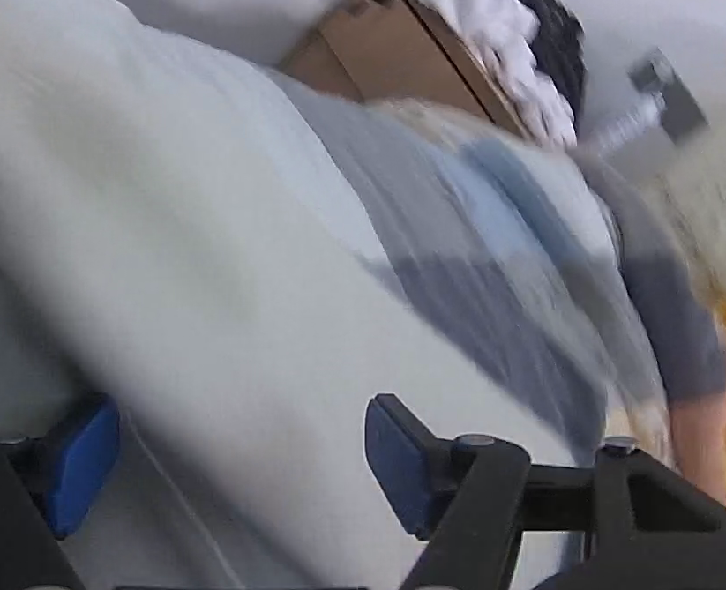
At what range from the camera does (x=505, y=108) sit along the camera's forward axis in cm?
91.2

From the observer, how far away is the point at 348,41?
39.42 inches

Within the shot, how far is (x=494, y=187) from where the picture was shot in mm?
665

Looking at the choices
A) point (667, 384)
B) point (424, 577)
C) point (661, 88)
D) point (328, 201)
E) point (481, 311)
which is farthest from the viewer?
point (661, 88)

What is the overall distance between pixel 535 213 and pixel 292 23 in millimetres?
592

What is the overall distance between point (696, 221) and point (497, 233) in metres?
0.706

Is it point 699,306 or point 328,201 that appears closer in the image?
point 328,201

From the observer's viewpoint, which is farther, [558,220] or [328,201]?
[558,220]

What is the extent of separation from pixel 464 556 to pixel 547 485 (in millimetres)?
31

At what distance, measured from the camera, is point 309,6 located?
100.6cm

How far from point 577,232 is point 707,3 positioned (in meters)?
0.867

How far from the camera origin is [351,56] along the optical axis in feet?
3.287

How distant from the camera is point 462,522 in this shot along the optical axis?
8.1cm

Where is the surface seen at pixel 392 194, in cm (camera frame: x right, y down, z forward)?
(1.9, -6.2, 40.6)

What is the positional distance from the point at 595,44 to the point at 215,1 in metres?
0.813

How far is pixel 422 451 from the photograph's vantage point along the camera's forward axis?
0.113 meters

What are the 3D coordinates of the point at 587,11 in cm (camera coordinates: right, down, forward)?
(50.5, -59.0, 127.3)

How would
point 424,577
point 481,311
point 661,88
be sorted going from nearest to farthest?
point 424,577 < point 481,311 < point 661,88

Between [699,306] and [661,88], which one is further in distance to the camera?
[661,88]

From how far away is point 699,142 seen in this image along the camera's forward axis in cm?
109.7

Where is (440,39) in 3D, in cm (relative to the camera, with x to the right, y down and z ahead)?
(12.6, -37.7, 93.6)

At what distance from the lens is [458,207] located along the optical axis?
514 millimetres

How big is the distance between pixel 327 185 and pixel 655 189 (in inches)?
38.48
